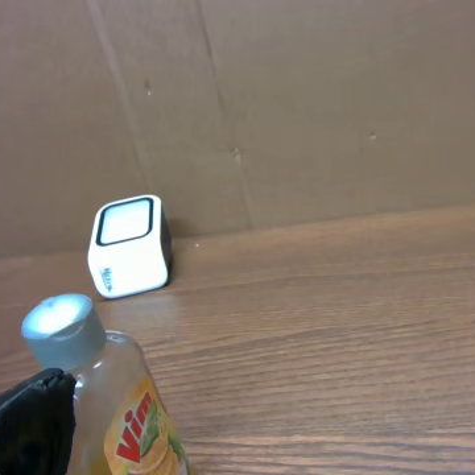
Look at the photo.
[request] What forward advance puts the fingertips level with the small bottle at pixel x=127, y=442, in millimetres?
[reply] approximately 77 mm
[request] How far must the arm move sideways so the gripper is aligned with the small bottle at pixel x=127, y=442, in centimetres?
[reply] left: 8.5 cm
